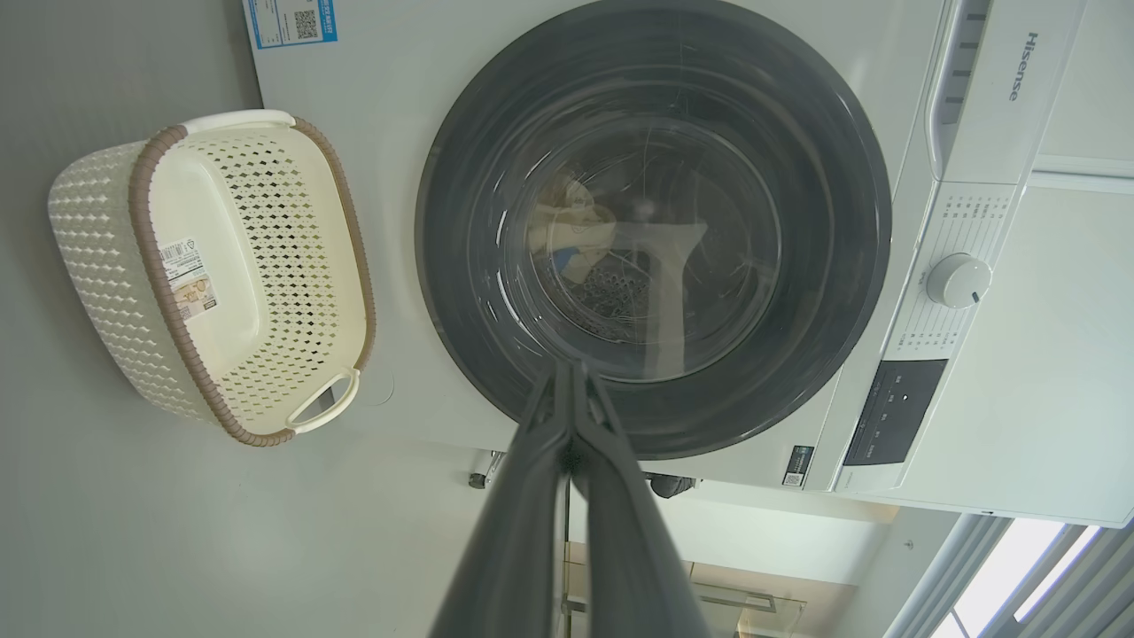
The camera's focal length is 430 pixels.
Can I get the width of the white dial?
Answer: 5.5 centimetres.
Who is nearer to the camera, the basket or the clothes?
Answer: The basket.
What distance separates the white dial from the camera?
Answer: 40.2 centimetres.
